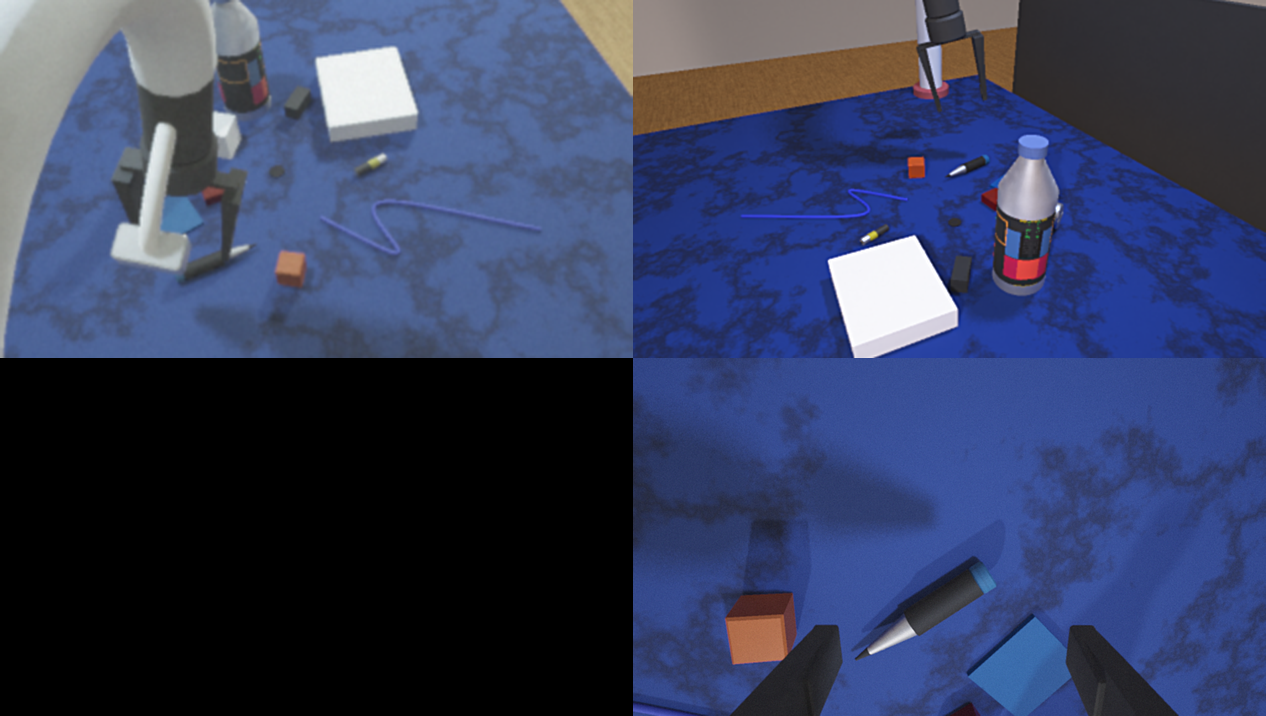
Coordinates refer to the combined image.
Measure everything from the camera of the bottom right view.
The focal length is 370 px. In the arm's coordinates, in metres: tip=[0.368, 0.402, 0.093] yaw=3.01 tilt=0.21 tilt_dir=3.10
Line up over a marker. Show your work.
Marker: at (934, 608)
Going straight down, the gripper lands at: (915, 538)
Gap right in the picture ≈ 0.008 m
Gap up in the picture ≈ -0.038 m
Picture right, in the arm's axes = (cos(yaw), sin(yaw)) = (cos(3.01), sin(3.01)) = (-0.991, 0.131)
Picture up, in the arm's axes = (-sin(yaw), cos(yaw)) = (-0.131, -0.991)
Move = gap right · picture right + gap up · picture up = 0.008 · (-0.991, 0.131) + (-0.038) · (-0.131, -0.991) = (-0.003, 0.039) m
New position = tip + move = (0.368, 0.402) + (-0.003, 0.039) = (0.365, 0.441) m
Length of the move = √((-0.003)² + 0.039²) = 0.039 m
Lined up to begin with (within 0.02 m)? 0.039 ≥ 0.02, so no
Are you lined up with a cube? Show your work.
Cube: at (762, 628)
Going straight down, the gripper lands at: (915, 538)
Gap right in the picture ≈ -0.082 m
Gap up in the picture ≈ -0.033 m
Picture right, in the arm's axes = (cos(yaw), sin(yaw)) = (cos(3.01), sin(3.01)) = (-0.991, 0.131)
Picture up, in the arm's axes = (-sin(yaw), cos(yaw)) = (-0.131, -0.991)
Move = gap right · picture right + gap up · picture up = -0.082 · (-0.991, 0.131) + (-0.033) · (-0.131, -0.991) = (0.086, 0.022) m
New position = tip + move = (0.368, 0.402) + (0.086, 0.022) = (0.454, 0.424) m
Length of the move = √(0.086² + 0.022²) = 0.089 m
Lined up (within 0.02 m)? 0.089 ≥ 0.02, so no
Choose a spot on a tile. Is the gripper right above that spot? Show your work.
Tile: at (1023, 668)
Going straight down, the gripper lands at: (915, 538)
Gap right in the picture ≈ 0.071 m
Gap up in the picture ≈ -0.099 m
Picture right, in the arm's axes = (cos(yaw), sin(yaw)) = (cos(3.01), sin(3.01)) = (-0.991, 0.131)
Picture up, in the arm's axes = (-sin(yaw), cos(yaw)) = (-0.131, -0.991)
Move = gap right · picture right + gap up · picture up = 0.071 · (-0.991, 0.131) + (-0.099) · (-0.131, -0.991) = (-0.057, 0.107) m
New position = tip + move = (0.368, 0.402) + (-0.057, 0.107) = (0.311, 0.509) m
Length of the move = √((-0.057)² + 0.107²) = 0.121 m
Lined up (within 0.02 m)? 0.121 ≥ 0.02, so no
